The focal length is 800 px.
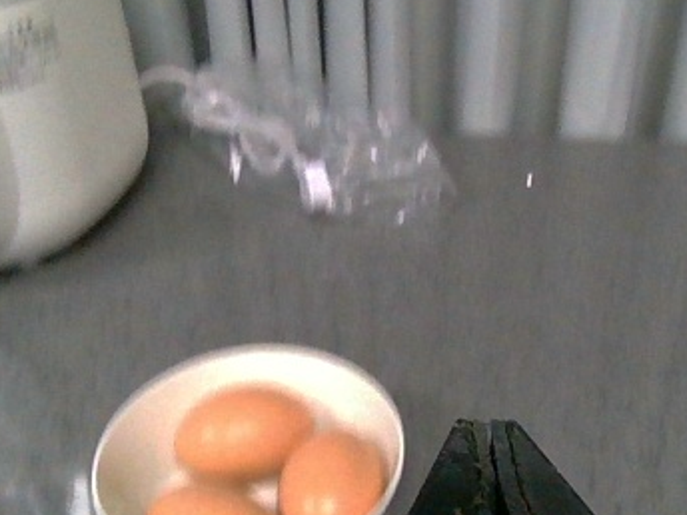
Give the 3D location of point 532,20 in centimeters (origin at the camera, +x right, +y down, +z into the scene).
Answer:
(15.5, -19.4, 64.2)

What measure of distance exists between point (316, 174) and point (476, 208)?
11.5cm

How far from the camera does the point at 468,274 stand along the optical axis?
0.49m

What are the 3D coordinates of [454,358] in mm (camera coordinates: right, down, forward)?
(59, 54, 421)

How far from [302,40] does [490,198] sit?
0.21 m

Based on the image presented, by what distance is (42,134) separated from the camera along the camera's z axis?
0.46 meters

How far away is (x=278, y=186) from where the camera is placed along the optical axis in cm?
59.5

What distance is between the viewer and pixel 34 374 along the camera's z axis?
1.393 ft

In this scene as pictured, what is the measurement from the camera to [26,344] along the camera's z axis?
0.45 meters

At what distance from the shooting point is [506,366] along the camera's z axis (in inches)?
16.30

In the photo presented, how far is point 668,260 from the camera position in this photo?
49.8 cm

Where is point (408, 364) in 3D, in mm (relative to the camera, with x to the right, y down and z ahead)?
(35, 56, 419)

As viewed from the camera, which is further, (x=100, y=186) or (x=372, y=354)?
(x=100, y=186)

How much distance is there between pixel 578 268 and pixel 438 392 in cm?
15.0

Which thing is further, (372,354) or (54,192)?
(54,192)

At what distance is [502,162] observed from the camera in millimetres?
625

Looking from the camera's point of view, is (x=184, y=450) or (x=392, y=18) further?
(x=392, y=18)

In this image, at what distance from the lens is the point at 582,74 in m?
0.65

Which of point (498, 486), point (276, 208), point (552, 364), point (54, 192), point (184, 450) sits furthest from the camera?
point (276, 208)

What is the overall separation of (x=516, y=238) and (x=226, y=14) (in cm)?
29.9

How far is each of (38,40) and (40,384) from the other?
18.7cm

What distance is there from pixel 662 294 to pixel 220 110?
374 mm

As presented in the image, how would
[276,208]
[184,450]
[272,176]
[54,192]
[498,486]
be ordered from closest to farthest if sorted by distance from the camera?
[498,486] → [184,450] → [54,192] → [276,208] → [272,176]
